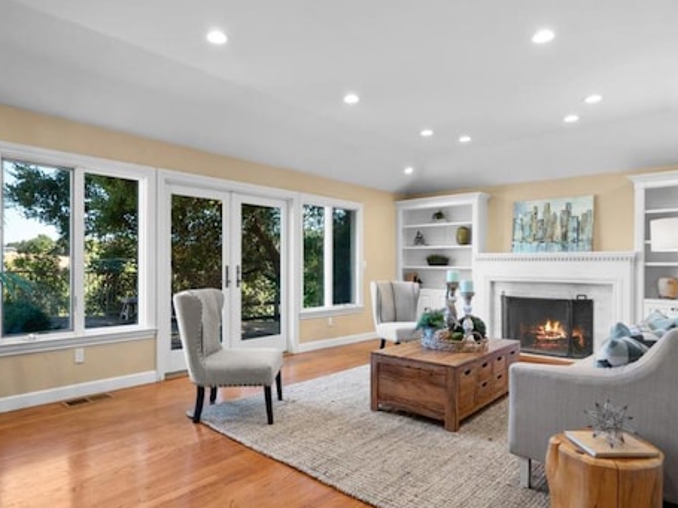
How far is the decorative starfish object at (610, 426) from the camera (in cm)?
192.5
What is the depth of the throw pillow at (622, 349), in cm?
232.6
